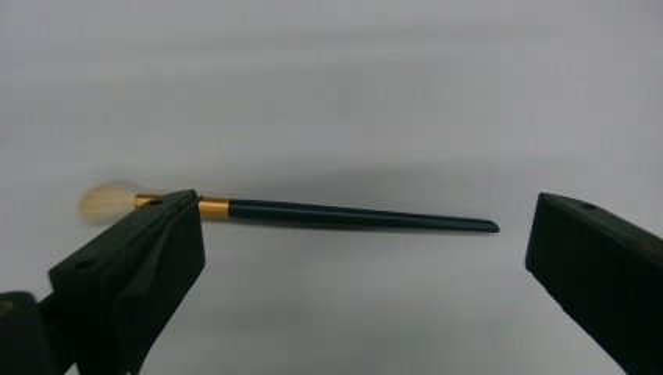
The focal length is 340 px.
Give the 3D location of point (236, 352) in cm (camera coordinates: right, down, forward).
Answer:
(-3.7, 6.3, 13.0)

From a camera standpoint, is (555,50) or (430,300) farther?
(555,50)

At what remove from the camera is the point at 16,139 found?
136 millimetres

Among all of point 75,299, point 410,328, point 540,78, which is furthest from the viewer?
point 540,78

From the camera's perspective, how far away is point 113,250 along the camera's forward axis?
6.0 centimetres

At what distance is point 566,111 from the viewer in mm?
156

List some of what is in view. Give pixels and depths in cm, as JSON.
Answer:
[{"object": "brush", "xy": [336, 216], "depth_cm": 13.7}]

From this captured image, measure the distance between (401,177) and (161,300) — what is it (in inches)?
4.06

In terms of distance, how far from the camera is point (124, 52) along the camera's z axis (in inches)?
5.68

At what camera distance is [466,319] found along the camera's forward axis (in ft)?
0.455

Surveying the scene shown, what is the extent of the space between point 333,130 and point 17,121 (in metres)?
0.129

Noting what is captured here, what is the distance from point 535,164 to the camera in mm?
151

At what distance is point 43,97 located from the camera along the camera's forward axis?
0.139 meters

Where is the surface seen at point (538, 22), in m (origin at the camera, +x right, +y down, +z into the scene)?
(0.099, -0.079, 0.162)

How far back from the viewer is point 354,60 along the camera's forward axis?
15.2 centimetres

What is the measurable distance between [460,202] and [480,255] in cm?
2.4

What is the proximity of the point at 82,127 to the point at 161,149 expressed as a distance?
0.034 metres

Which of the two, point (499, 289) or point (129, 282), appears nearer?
point (129, 282)
